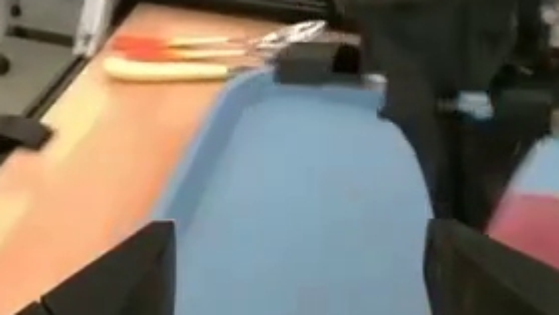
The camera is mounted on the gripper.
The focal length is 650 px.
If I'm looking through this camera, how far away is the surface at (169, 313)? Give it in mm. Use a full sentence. From where the picture was taken, the surface at (169, 313) is about 98 mm away.
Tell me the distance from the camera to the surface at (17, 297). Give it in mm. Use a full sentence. In camera coordinates, the surface at (17, 297) has a depth of 394 mm.
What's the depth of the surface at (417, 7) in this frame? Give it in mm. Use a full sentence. The z-distance from the camera to the surface at (417, 7) is 232 mm.
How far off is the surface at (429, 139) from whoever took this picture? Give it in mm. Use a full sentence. Looking through the camera, the surface at (429, 139) is about 279 mm away.
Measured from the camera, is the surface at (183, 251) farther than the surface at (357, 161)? Nope
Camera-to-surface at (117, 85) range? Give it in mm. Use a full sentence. Relative to the camera, the surface at (117, 85) sits at a depth of 563 mm.
